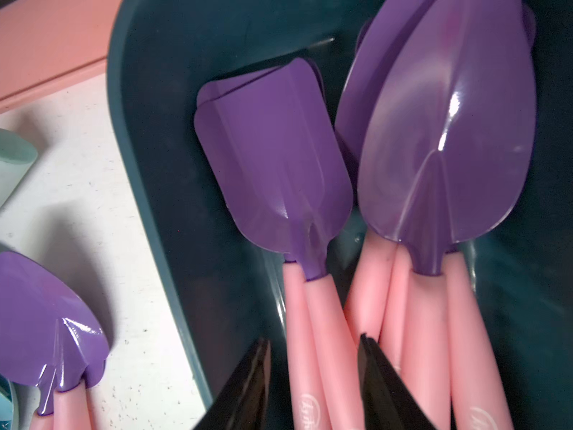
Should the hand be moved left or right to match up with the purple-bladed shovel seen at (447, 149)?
right

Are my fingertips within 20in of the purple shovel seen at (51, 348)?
yep

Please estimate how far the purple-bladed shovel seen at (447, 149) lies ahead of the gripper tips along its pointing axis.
~3.6cm

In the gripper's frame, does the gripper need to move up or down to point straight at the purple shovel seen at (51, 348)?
down

